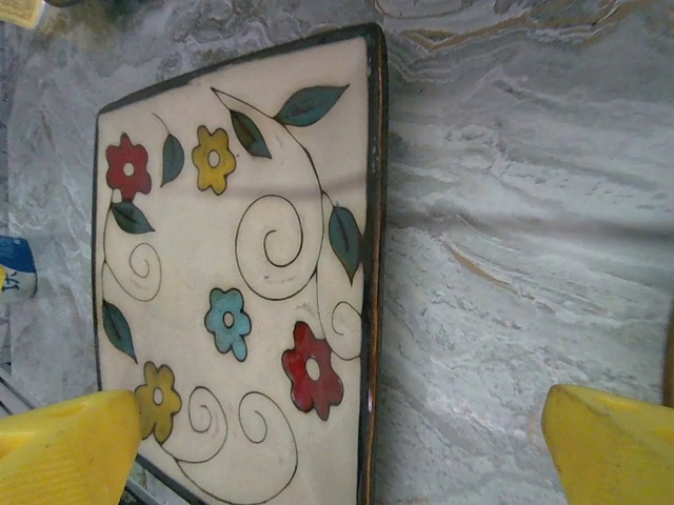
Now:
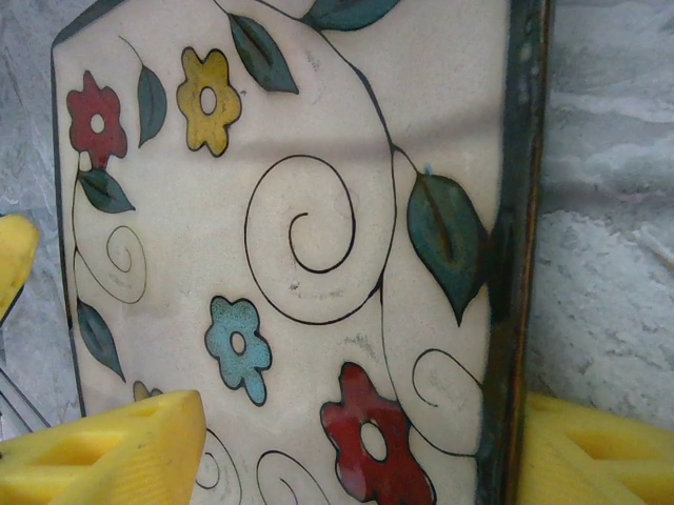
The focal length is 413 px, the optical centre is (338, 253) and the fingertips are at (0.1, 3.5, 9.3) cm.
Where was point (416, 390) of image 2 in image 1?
[333, 328]
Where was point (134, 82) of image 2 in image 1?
[160, 143]
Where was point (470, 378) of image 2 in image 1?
[356, 313]
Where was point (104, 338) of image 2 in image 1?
[123, 330]
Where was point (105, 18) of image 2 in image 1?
[144, 101]
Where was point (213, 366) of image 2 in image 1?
[209, 339]
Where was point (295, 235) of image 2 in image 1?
[268, 244]
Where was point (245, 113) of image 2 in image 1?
[238, 168]
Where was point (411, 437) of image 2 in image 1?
[331, 358]
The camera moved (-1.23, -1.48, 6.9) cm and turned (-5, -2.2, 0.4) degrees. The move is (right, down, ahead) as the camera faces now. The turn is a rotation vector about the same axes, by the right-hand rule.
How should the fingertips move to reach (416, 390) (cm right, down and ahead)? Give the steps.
Match in image 1: (333, 328)
Lens distortion: small
Without the rotation = (333, 328) rotated by (5, 2.2, -0.4) degrees = (349, 291)
Shift in y = 291 - 390 = -99 px
Pixels from centre = 291 - 253 = 38 px
Depth = (focal length · move down - pixels from centre · move ahead) / shift = (413 · (-1.48) - 38 · 6.9) / (-99) = (-611.24 - 262.2) / (-99) = -873.44 / (-99) = 8.8 cm
Right of the camera = (x - centre x) · depth / focal length = (416 - 338) · 8.8 / 413 = 1.7 cm
Down from the camera = (y - centre y) · depth / focal length = (390 - 253) · 8.8 / 413 = 2.9 cm
Offset = (right, down, depth) - fingertips = (1.7, 2.9, 8.8) - (0.1, 3.5, 9.3) = (1.6, -0.6, -0.5) cm
Between the fingers? yes
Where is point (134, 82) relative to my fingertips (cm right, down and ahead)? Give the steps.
Match in image 1: (160, 143)
Lens distortion: small
Without the rotation = (160, 143) rotated by (5, 2.2, -0.4) degrees = (173, 107)
Shift in x = 173 - 134 = 39 px
Pixels from centre = 173 - 338 = -165 px
Depth = (focal length · move right - pixels from centre · move ahead) / shift = (413 · (-1.23) - (-165) · 6.9) / 39 = (-507.99 - (-1138.5)) / 39 = 630.51 / 39 = 16.2 cm
Right of the camera = (x - centre x) · depth / focal length = (134 - 338) · 16.2 / 413 = -8.0 cm
Down from the camera = (y - centre y) · depth / focal length = (82 - 253) · 16.2 / 413 = -6.7 cm
Offset = (right, down, depth) - fingertips = (-8.0, -6.7, 16.2) - (0.1, 3.5, 9.3) = (-8.1, -10.2, 6.9) cm
Between the fingers? no
